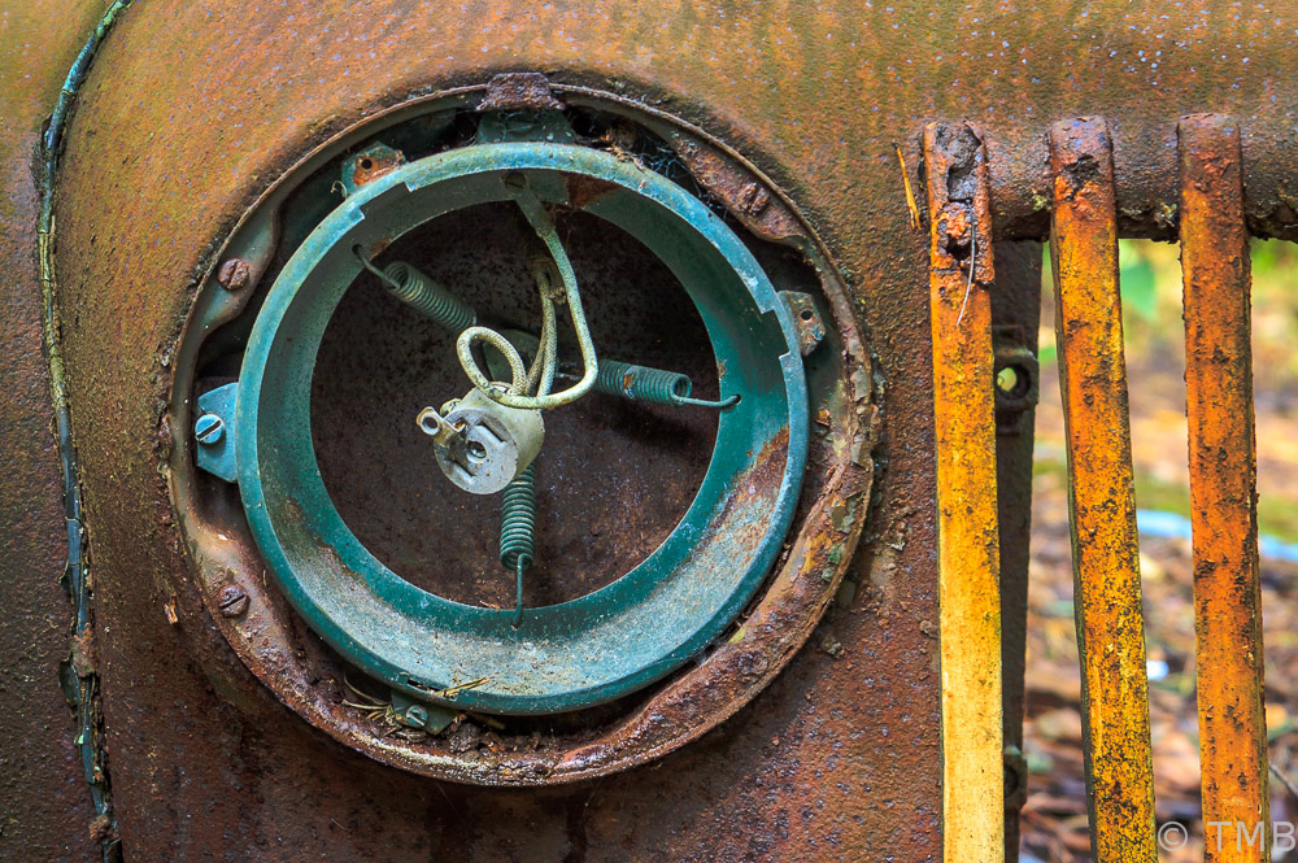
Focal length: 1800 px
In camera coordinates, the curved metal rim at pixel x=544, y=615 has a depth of 23.3 inches.
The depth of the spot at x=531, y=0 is 22.5 inches.
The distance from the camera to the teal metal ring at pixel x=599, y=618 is 23.2 inches.
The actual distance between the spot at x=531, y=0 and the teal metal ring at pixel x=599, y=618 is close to 7.9 inches.
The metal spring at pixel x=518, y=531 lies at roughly 23.7 inches from the camera.
